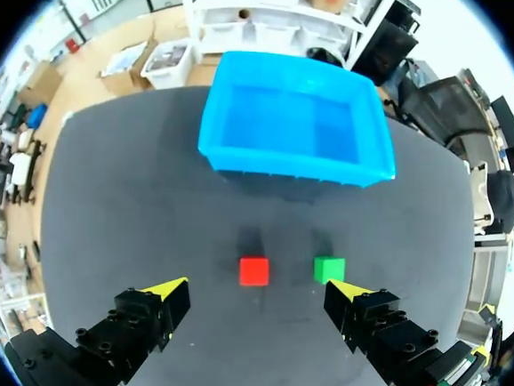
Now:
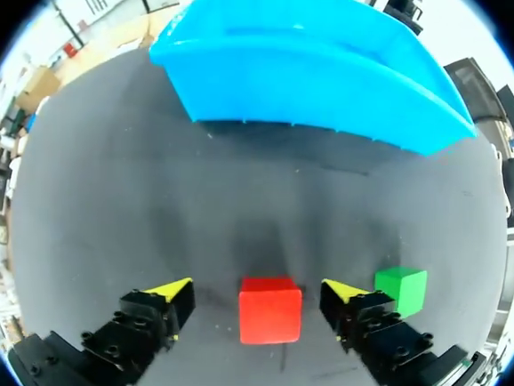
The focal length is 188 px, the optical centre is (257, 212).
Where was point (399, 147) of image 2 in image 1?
[340, 183]
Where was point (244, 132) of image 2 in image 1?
[244, 178]
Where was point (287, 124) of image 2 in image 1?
[267, 174]
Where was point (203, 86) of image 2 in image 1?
[223, 159]
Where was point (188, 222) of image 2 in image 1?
[214, 227]
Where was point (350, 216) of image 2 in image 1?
[299, 226]
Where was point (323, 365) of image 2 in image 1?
[286, 313]
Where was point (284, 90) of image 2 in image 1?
[264, 163]
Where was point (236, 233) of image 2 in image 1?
[239, 233]
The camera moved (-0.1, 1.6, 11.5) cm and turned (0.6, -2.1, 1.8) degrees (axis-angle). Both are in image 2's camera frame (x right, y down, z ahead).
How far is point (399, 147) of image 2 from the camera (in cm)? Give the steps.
In image 1: (340, 183)
Lens distortion: too large to triangulate
Depth ≈ 12.5 cm
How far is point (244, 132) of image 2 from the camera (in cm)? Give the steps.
In image 1: (244, 178)
Lens distortion: too large to triangulate
Depth ≈ 12.1 cm
